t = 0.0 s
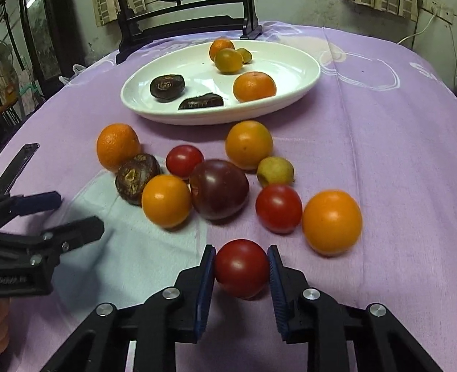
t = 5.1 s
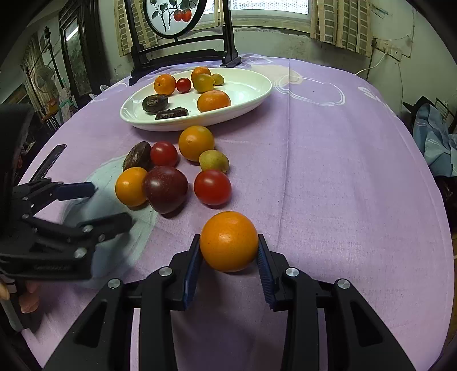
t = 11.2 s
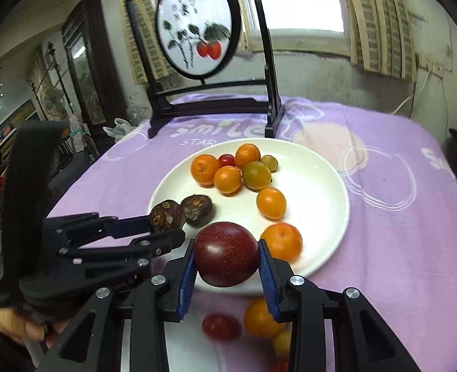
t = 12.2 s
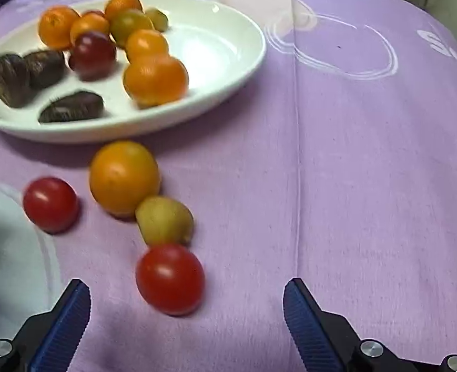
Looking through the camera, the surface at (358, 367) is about 2.8 inches away.
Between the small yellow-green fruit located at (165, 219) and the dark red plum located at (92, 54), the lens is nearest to the small yellow-green fruit.
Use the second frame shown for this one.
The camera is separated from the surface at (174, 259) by 3.5 inches.
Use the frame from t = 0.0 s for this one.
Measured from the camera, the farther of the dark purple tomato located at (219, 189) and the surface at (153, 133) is the surface at (153, 133).
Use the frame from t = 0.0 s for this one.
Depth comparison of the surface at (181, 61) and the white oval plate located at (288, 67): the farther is the surface at (181, 61).
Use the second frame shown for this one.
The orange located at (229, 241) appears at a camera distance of 3.7 inches.
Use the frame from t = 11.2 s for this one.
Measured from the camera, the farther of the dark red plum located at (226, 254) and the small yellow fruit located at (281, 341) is the small yellow fruit.
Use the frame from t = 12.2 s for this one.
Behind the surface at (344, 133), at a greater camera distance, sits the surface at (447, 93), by 2.1 inches.
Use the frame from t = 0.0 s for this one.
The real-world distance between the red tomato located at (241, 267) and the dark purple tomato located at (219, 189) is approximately 1.9 inches.
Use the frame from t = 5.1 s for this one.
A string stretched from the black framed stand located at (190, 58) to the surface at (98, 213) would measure 20.0 inches.
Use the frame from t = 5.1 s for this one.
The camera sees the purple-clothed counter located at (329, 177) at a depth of 6.0 inches.
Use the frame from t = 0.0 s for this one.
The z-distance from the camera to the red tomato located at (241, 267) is 4.0 inches.
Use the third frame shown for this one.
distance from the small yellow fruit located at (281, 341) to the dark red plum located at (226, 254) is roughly 4.1 inches
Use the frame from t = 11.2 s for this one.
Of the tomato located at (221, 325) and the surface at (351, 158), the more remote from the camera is the surface at (351, 158).
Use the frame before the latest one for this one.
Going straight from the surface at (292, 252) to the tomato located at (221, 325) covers 3.6 inches.
